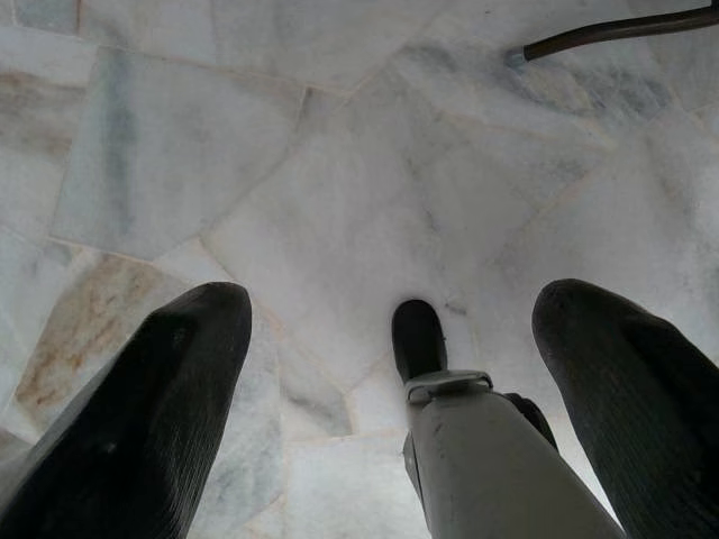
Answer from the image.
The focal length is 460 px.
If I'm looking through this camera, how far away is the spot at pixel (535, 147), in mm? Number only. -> 663
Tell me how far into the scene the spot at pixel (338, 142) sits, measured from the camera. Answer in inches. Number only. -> 26.7
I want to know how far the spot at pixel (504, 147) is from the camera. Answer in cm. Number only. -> 66.5
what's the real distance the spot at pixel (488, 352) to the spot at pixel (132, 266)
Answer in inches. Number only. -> 21.4
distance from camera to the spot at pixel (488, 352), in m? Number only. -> 0.650
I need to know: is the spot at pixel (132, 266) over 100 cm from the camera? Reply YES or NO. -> NO.
